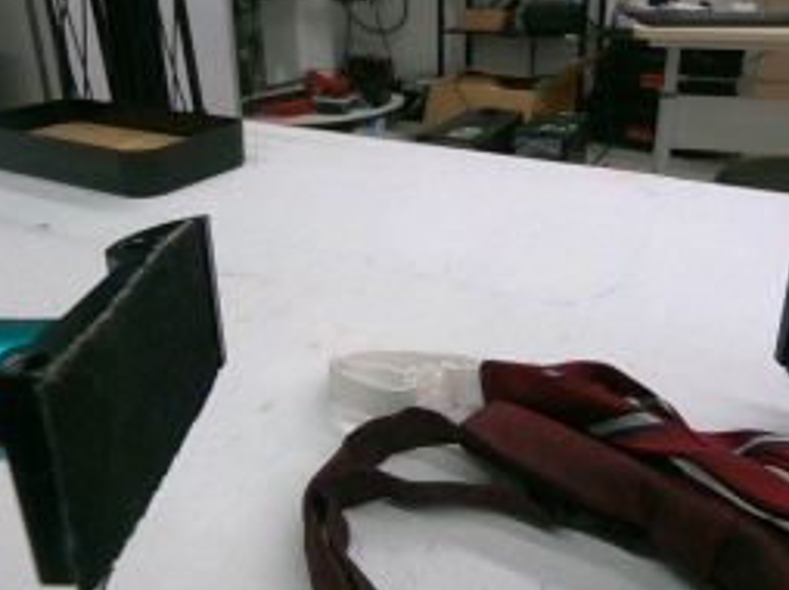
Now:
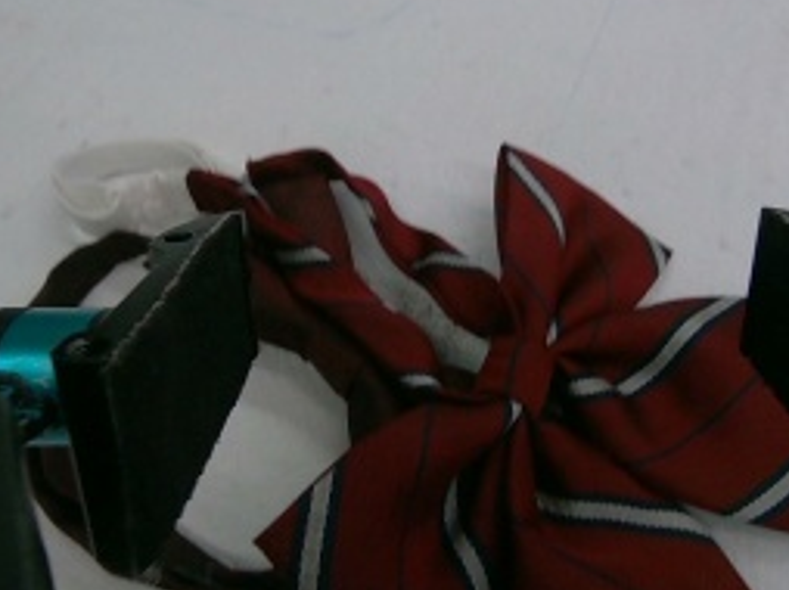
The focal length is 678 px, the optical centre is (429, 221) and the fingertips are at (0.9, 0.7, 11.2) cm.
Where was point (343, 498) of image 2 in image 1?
out of view
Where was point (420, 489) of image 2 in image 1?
out of view
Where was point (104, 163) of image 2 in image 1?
[384, 358]
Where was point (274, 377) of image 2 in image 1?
[581, 566]
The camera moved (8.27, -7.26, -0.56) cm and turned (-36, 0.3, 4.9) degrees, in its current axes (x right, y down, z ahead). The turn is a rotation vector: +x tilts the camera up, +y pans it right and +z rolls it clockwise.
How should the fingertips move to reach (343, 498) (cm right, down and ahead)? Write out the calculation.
In image 1: out of view, so can't triangulate
Depth by eye: about 13.6 cm
Right of the camera = (x - centre x) * depth / focal length = (343 - 429) * 13.6 / 678 = -1.7 cm
Down from the camera = (y - centre y) * depth / focal length = (498 - 221) * 13.6 / 678 = 5.6 cm
Offset = (right, down, depth) - fingertips = (-1.7, 5.6, 13.6) - (0.9, 0.7, 11.2) = (-2.6, 4.9, 2.4) cm
Between the fingers? no
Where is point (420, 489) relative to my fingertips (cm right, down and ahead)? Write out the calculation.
In image 1: out of view, so can't triangulate
Depth by eye: about 14.5 cm
Right of the camera = (x - centre x) * depth / focal length = (420 - 429) * 14.5 / 678 = -0.2 cm
Down from the camera = (y - centre y) * depth / focal length = (489 - 221) * 14.5 / 678 = 5.7 cm
Offset = (right, down, depth) - fingertips = (-0.2, 5.7, 14.5) - (0.9, 0.7, 11.2) = (-1.1, 5.0, 3.3) cm
Between the fingers? no
